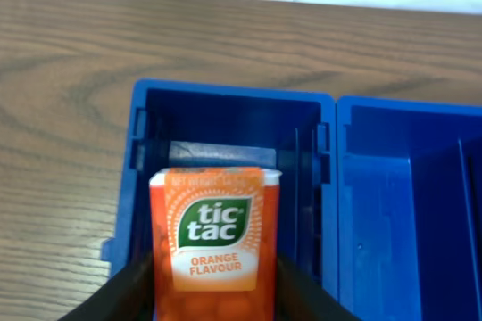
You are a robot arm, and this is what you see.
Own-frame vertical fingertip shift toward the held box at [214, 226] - up
